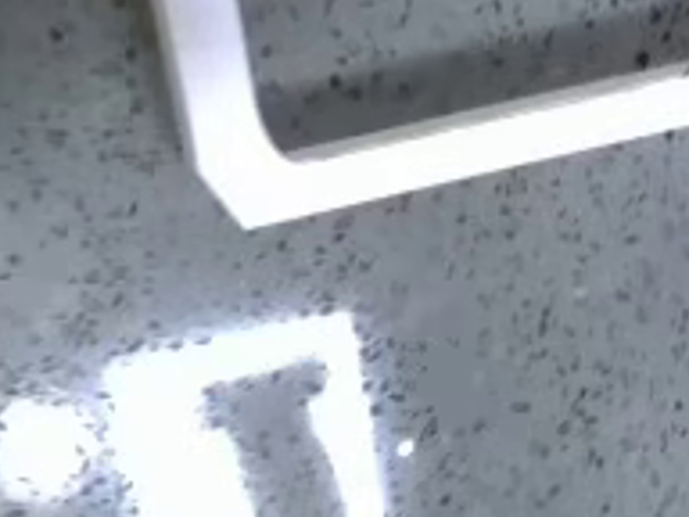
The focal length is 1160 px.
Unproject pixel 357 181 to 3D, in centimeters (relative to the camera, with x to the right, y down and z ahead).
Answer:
(0.2, -1.5, 24.5)

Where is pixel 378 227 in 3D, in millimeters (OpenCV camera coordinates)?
(7, -7, 285)

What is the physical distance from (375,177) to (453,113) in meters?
0.048

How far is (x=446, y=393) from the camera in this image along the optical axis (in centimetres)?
29.8

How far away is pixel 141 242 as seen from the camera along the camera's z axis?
0.268 m

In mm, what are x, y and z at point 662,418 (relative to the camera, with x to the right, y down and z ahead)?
(84, 43, 317)

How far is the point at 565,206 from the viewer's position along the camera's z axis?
0.298 metres

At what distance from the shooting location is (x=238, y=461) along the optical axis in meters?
0.284

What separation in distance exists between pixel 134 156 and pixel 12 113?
29 mm

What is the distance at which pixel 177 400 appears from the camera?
10.90 inches

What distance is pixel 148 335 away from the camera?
0.894ft

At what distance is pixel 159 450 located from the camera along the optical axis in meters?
0.278

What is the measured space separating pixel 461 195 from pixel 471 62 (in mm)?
31

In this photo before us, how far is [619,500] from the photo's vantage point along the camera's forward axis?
317 mm

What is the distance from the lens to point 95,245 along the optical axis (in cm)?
26.5
